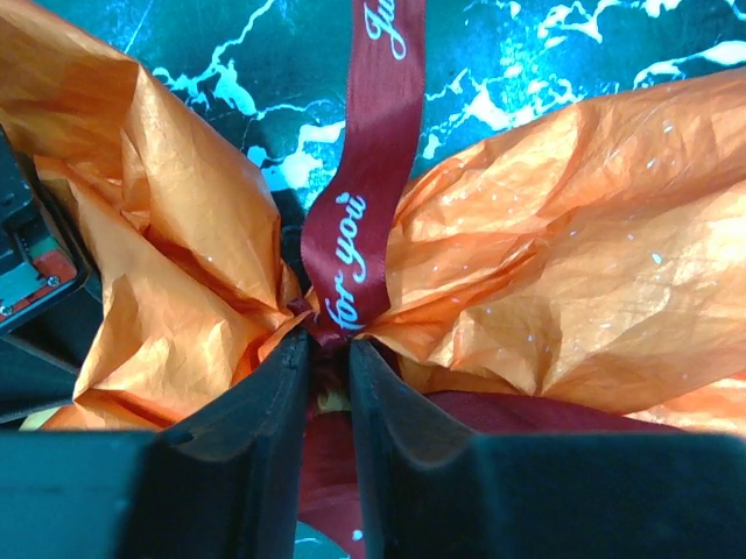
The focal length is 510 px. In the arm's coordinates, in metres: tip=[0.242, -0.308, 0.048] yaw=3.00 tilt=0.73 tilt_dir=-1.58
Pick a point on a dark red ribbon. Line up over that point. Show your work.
Dark red ribbon: at (352, 212)
Going straight down, the gripper lands at: (326, 344)
Offset right in the image ~ 0.008 m
Offset up in the image ~ 0.038 m
Image right, in the arm's axes = (cos(yaw), sin(yaw)) = (cos(3.00), sin(3.00)) = (-0.990, 0.141)
Image up, in the arm's axes = (-sin(yaw), cos(yaw)) = (-0.141, -0.990)
Move = offset right * image right + offset up * image up = 0.008 * (-0.990, 0.141) + 0.038 * (-0.141, -0.990) = (-0.013, -0.036) m
Target = tip + move = (0.242, -0.308) + (-0.013, -0.036) = (0.229, -0.344) m
Distance to move = sqrt((-0.013)**2 + (-0.036)**2) = 0.038 m
Lined up to begin with (within 0.02 m)? 0.038 >= 0.02, so no
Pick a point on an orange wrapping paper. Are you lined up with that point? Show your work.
Orange wrapping paper: at (613, 247)
Going straight down, the gripper lands at: (326, 344)
Offset right in the image ~ 0.066 m
Offset up in the image ~ 0.032 m
Image right, in the arm's axes = (cos(yaw), sin(yaw)) = (cos(3.00), sin(3.00)) = (-0.990, 0.141)
Image up, in the arm's axes = (-sin(yaw), cos(yaw)) = (-0.141, -0.990)
Move = offset right * image right + offset up * image up = 0.066 * (-0.990, 0.141) + 0.032 * (-0.141, -0.990) = (-0.070, -0.022) m
Target = tip + move = (0.242, -0.308) + (-0.070, -0.022) = (0.172, -0.330) m
Distance to move = sqrt((-0.070)**2 + (-0.022)**2) = 0.073 m
Lined up (within 0.02 m)? 0.073 >= 0.02, so no
